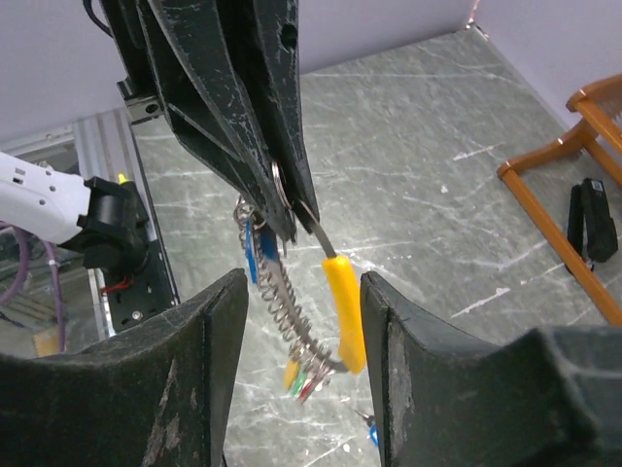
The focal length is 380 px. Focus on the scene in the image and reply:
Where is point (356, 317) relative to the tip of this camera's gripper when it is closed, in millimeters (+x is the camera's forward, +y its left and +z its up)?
(34, -21, -25)

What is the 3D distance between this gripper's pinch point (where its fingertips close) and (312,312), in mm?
380

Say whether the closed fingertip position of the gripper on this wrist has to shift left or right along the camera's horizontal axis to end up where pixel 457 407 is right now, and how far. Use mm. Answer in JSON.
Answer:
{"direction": "right", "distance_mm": 24}

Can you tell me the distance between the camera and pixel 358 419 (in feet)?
1.510

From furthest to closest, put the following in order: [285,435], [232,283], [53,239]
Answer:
[285,435] → [53,239] → [232,283]

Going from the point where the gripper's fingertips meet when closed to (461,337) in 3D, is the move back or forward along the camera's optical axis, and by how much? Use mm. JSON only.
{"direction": "back", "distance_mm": 70}

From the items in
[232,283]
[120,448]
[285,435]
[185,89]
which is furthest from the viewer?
[285,435]

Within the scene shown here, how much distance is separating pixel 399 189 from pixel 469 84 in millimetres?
288

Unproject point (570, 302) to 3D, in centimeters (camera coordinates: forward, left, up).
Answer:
(53.4, -35.6, -10.0)

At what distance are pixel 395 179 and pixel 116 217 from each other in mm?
407

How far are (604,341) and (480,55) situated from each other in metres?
0.865

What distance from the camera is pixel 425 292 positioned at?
53.5 cm

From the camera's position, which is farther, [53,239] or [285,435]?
[285,435]

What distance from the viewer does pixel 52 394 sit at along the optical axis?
4.7 centimetres

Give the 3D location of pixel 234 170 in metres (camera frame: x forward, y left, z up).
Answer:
(0.181, 0.040, 0.028)

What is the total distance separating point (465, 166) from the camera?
634 millimetres

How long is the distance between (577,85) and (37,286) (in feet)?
3.885

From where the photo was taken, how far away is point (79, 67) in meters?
0.584

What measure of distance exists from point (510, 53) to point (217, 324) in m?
0.864

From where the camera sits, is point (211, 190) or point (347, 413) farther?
point (211, 190)

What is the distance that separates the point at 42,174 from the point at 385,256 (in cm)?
42.4

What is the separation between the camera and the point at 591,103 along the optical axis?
0.484 meters

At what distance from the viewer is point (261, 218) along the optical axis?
0.196 meters

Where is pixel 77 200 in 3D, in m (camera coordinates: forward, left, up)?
(0.396, 0.252, 0.031)

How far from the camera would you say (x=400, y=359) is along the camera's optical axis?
88mm

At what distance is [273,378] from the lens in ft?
1.572
